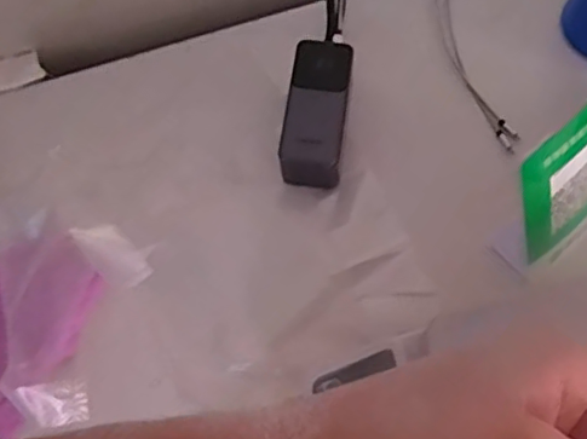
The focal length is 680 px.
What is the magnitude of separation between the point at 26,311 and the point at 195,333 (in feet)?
0.444

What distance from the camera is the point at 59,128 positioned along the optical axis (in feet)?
2.215

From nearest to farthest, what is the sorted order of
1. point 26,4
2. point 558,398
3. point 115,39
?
point 558,398
point 26,4
point 115,39

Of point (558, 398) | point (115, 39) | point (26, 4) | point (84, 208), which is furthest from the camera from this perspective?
point (115, 39)

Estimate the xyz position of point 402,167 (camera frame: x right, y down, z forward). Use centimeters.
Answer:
(10.3, -4.9, 64.0)

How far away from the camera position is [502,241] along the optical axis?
0.597 metres

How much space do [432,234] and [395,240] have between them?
0.034 m

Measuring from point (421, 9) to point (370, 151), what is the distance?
0.601ft

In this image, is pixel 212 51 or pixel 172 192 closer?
pixel 172 192

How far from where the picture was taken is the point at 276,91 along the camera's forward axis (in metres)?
0.678

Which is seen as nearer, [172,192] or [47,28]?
[172,192]

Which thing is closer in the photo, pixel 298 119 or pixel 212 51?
pixel 298 119

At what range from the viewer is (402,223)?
1.996 feet

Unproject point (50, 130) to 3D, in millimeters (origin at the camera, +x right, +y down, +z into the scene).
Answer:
(-230, -85, 675)

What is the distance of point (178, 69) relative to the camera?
27.85 inches

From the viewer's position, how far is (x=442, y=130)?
0.656 m

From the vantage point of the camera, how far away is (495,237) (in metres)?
0.598

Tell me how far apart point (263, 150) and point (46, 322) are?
9.58 inches

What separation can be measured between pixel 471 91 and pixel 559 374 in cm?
49.8

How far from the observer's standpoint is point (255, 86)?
689mm

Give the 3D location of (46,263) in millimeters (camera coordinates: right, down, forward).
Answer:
(-202, 36, 583)

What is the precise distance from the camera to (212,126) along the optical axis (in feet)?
2.233

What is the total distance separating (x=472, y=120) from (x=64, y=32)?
430mm
